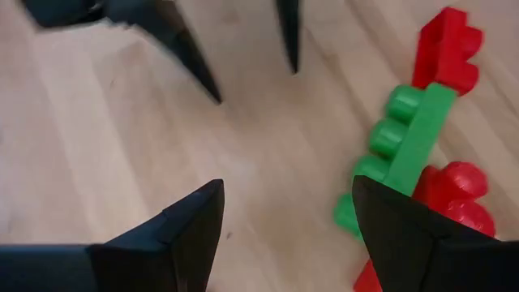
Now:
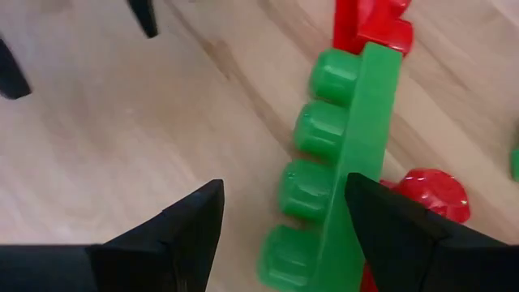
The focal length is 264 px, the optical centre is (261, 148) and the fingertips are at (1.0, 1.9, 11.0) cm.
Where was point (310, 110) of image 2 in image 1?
[383, 123]
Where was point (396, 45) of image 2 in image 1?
[460, 83]
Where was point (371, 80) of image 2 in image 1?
[427, 110]
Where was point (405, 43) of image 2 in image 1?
[469, 81]
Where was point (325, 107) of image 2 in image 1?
[393, 123]
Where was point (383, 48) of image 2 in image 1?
[443, 88]
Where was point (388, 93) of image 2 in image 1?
[439, 120]
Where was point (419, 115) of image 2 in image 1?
[471, 128]
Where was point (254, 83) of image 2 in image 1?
[353, 87]
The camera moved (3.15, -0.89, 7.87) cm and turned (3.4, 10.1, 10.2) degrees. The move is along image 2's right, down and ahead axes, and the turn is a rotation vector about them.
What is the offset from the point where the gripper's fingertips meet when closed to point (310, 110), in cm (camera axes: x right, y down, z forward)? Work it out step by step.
Match in image 1: (383, 123)
Lens distortion: too large to triangulate
Depth: about 11.5 cm
Right of the camera = (x - centre x) * depth / focal length = (310 - 261) * 11.5 / 264 = 2.1 cm
Down from the camera = (y - centre y) * depth / focal length = (110 - 148) * 11.5 / 264 = -1.7 cm
From the fingertips = (right, down, depth) - fingertips = (2.1, -1.7, 11.5) - (1.0, 1.9, 11.0) = (1.1, -3.6, 0.5) cm
Between the fingers? no
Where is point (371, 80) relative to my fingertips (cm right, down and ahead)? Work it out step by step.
Match in image 1: (427, 110)
Lens distortion: too large to triangulate
Depth: about 11.2 cm
Right of the camera = (x - centre x) * depth / focal length = (371 - 261) * 11.2 / 264 = 4.7 cm
Down from the camera = (y - centre y) * depth / focal length = (80 - 148) * 11.2 / 264 = -2.9 cm
From the fingertips = (right, down, depth) - fingertips = (4.7, -2.9, 11.2) - (1.0, 1.9, 11.0) = (3.7, -4.8, 0.2) cm
Between the fingers? no
